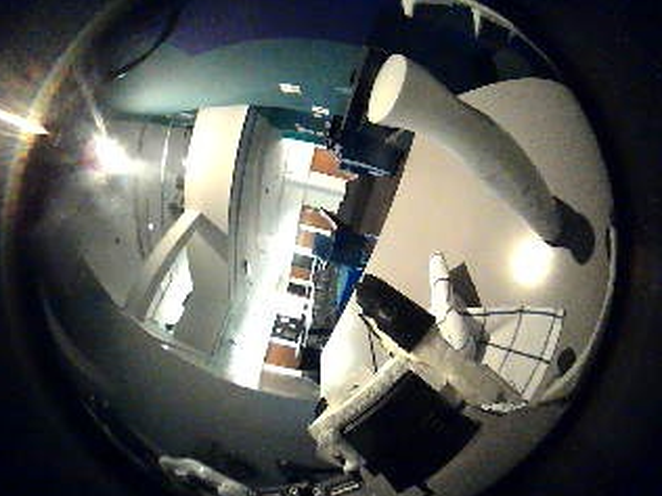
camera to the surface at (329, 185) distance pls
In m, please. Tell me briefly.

Around 5.72 meters.

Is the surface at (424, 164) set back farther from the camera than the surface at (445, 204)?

yes

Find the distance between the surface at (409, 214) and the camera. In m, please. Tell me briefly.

I'd estimate 0.49 meters.

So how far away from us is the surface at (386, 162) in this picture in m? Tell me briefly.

It's about 2.35 meters away.

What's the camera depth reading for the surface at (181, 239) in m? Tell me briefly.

Maybe 2.68 meters.

